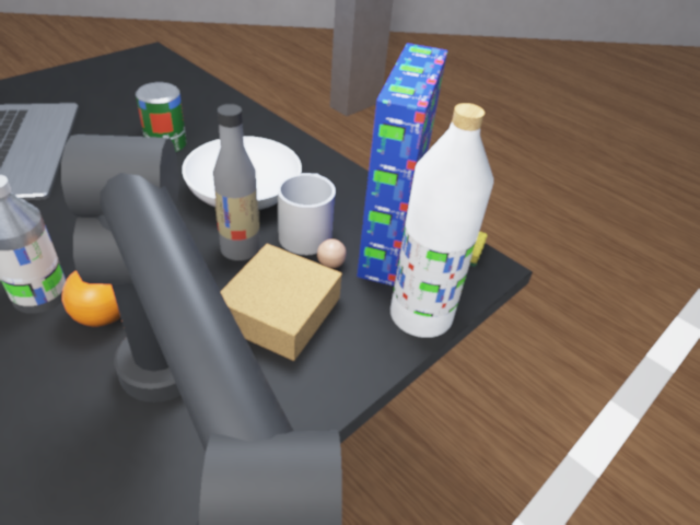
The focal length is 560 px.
Say the depth of the mug near <305, 220>. Measure in mm.
Answer: 815
Say the depth of the surface at <401, 401>. Measure in mm.
Answer: 1663
Say the depth of the box near <398, 156>. Measure in mm.
Answer: 681
Say the depth of the ball near <331, 254>. Measure in mm.
Answer: 812
Say the depth of the bottle near <235, 189>. Measure in mm.
Answer: 753
Say the depth of the surface at <6, 114>. Measure in mm.
Answer: 1077
